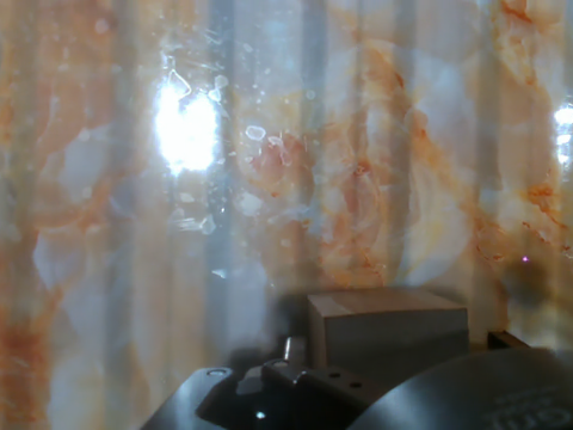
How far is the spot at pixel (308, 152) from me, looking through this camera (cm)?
26.7 cm

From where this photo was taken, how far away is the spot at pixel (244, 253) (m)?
0.265 m

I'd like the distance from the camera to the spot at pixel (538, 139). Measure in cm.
27.6 cm

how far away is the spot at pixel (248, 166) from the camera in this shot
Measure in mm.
265 mm

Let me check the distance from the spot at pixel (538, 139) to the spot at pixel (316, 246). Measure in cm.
12.8 cm

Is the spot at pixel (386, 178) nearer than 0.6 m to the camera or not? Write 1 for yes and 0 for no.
1

